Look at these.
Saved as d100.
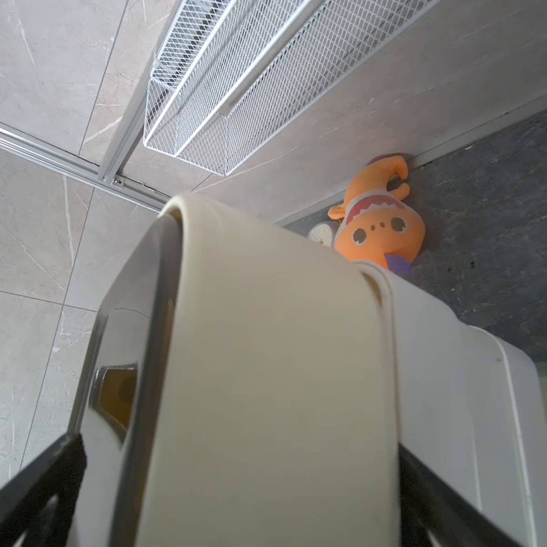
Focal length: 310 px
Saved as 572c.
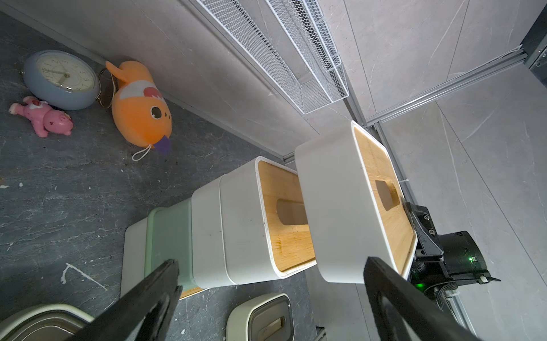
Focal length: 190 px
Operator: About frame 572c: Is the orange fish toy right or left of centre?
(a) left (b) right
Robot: (a)
